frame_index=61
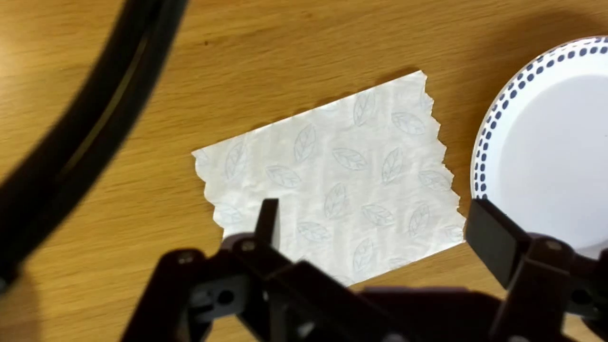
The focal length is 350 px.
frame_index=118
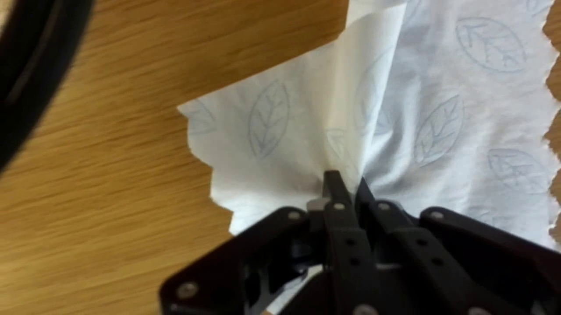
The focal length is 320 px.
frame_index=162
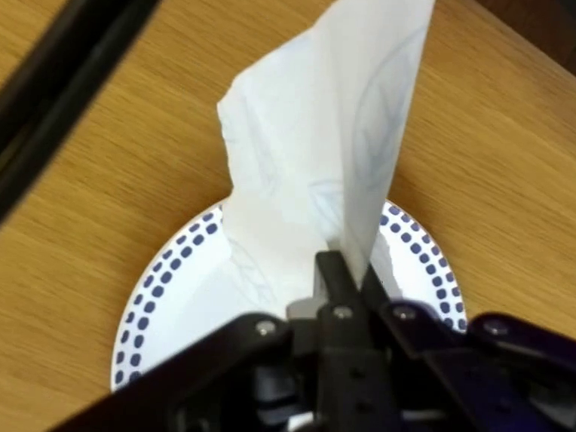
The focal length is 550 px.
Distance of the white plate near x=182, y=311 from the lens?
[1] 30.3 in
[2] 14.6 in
[2] 14.6 in
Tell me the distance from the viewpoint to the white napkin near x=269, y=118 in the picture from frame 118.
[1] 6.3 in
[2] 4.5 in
[1] 6.3 in
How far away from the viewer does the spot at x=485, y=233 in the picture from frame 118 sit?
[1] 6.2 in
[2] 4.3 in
[2] 4.3 in
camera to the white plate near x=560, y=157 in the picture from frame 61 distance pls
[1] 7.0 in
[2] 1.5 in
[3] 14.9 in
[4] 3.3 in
[3] 14.9 in
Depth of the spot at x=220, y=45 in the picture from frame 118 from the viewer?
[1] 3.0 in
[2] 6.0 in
[2] 6.0 in
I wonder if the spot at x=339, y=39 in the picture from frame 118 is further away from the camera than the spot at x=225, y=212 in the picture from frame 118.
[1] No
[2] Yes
[1] No
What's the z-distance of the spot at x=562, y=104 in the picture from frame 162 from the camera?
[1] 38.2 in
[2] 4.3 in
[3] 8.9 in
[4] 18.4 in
[4] 18.4 in
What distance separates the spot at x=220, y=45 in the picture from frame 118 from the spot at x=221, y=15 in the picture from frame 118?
0.5 in
